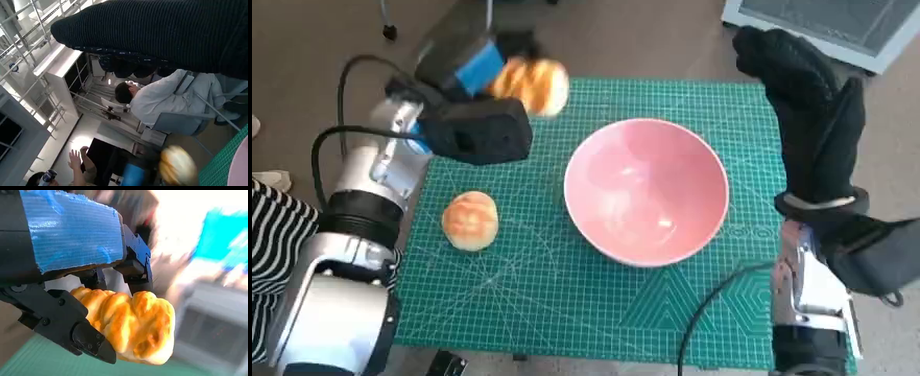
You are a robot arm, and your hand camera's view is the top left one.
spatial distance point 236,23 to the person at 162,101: 104.8 cm
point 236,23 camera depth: 5.2 cm
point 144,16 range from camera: 6.5 cm
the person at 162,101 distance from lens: 107.1 cm
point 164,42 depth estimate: 6.5 cm
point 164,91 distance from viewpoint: 101.3 cm
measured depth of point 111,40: 7.3 cm
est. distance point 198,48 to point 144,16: 2.6 cm
